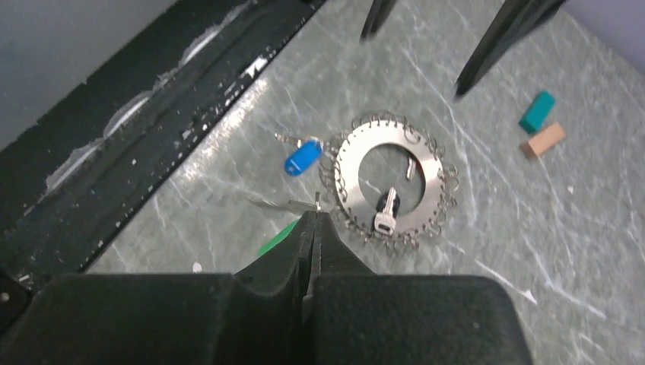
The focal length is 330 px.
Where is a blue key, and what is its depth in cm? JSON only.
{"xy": [303, 157], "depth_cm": 35.8}
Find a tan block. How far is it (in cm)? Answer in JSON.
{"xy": [549, 136], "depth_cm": 46.6}
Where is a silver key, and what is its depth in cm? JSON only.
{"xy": [383, 220], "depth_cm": 36.2}
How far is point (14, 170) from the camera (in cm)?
27.9
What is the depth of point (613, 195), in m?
0.493
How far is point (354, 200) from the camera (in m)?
0.362
